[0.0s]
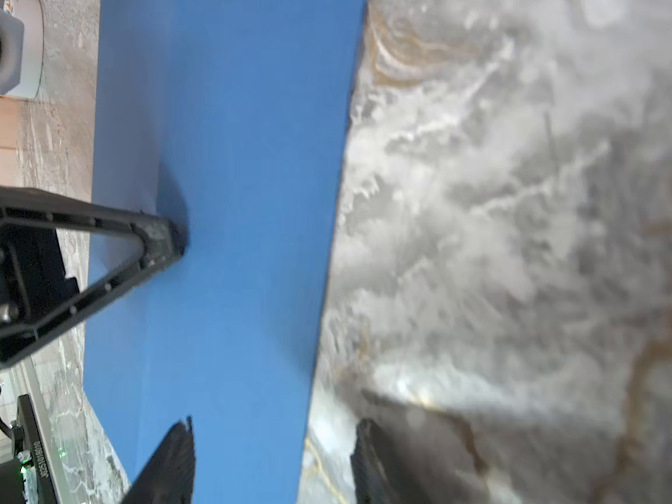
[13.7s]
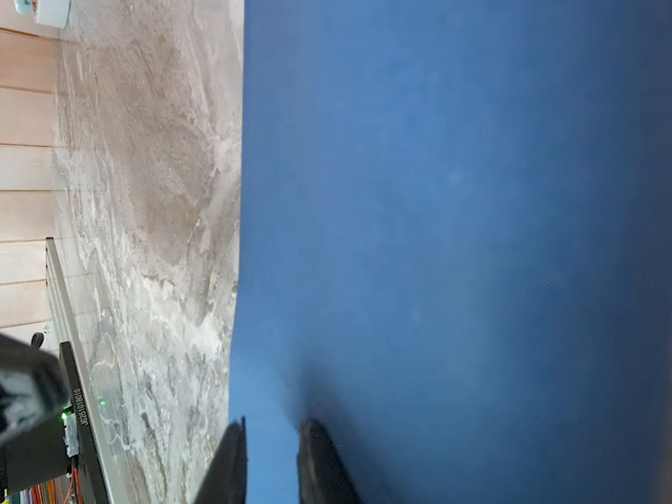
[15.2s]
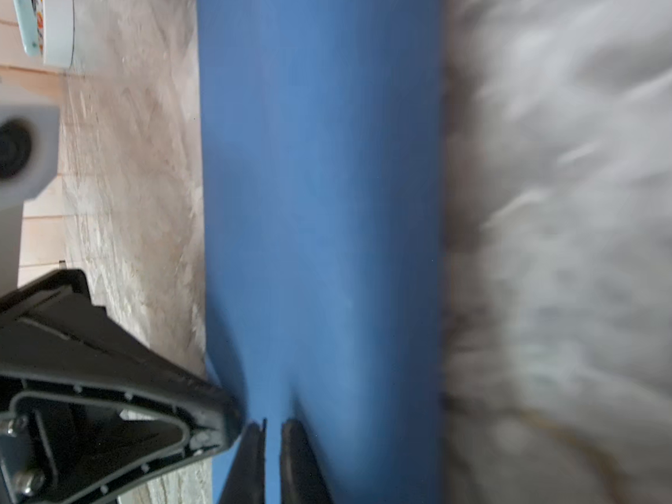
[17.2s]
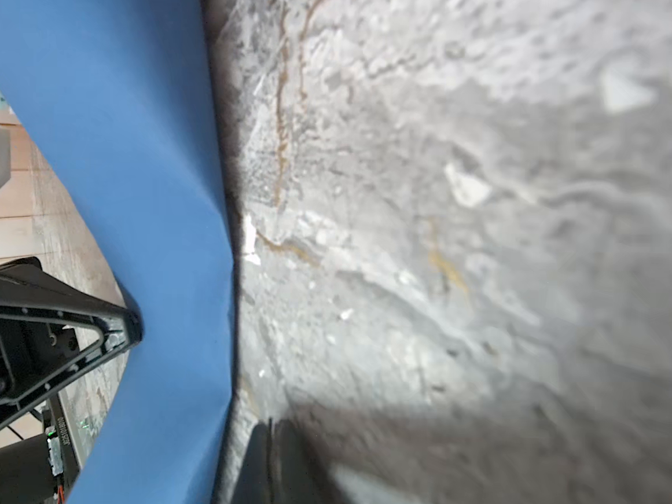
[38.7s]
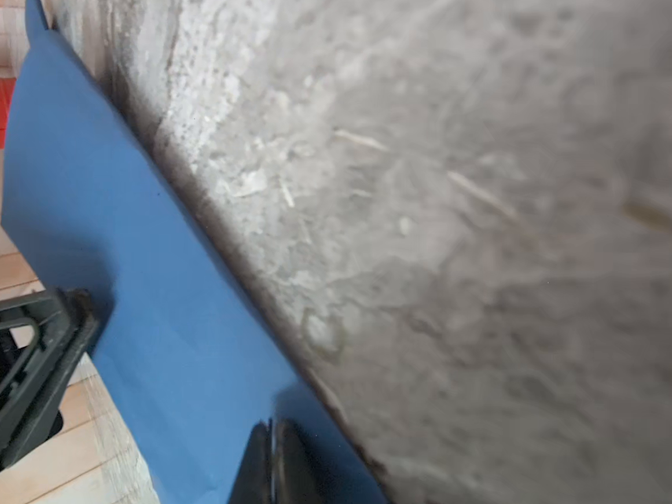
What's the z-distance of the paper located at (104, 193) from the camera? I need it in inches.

5.3 inches.

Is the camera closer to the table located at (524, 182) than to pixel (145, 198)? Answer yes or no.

Yes.

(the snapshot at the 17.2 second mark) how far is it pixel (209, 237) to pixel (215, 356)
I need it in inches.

1.4 inches.

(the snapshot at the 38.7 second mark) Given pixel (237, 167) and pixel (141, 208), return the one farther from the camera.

Pixel (141, 208).

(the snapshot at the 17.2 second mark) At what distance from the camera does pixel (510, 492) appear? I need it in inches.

2.5 inches.

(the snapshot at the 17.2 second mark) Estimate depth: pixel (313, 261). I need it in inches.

3.4 inches.

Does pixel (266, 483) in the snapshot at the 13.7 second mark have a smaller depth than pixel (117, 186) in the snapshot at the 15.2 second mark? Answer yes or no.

Yes.

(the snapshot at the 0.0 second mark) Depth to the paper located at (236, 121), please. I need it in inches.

5.0 inches.

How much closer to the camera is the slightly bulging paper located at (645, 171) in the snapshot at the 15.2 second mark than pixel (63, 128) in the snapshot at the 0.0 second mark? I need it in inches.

9.0 inches.

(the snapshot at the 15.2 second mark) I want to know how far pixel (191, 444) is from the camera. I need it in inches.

4.6 inches.

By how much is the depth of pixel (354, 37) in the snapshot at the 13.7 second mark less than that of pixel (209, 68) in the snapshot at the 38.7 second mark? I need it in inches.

0.9 inches.

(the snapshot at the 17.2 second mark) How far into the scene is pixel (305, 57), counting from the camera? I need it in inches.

3.1 inches.

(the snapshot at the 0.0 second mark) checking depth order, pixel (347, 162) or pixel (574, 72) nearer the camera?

Pixel (574, 72).

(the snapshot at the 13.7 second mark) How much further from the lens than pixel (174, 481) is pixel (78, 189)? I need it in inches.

5.3 inches.

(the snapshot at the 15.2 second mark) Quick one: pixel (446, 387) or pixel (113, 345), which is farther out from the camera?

Pixel (113, 345).

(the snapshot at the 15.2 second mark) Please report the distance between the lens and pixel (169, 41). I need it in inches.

5.6 inches.

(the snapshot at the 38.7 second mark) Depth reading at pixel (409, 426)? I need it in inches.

2.9 inches.

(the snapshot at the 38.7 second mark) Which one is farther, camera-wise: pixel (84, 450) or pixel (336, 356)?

Pixel (84, 450).

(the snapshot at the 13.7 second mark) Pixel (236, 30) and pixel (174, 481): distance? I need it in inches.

7.1 inches.

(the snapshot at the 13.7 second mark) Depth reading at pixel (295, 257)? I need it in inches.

3.8 inches.

